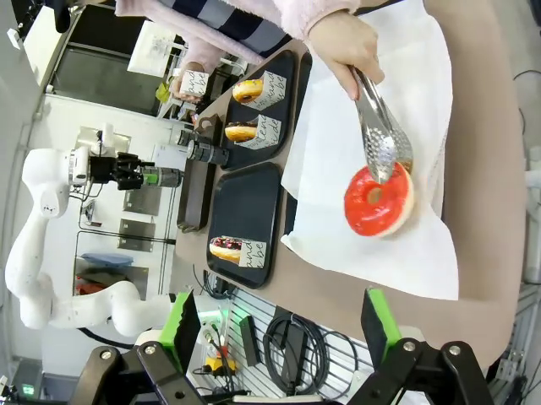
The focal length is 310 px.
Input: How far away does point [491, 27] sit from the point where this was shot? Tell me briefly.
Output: Depth: 256 millimeters.
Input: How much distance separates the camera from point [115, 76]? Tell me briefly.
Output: It's roughly 3622 millimeters from the lens.
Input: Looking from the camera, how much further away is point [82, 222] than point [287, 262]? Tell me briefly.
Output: Point [82, 222] sits 2914 millimeters further back.
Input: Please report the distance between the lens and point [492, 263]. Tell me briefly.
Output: Approximately 249 millimeters.
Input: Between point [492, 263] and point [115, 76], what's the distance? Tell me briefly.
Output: Best guess: 4556 millimeters.
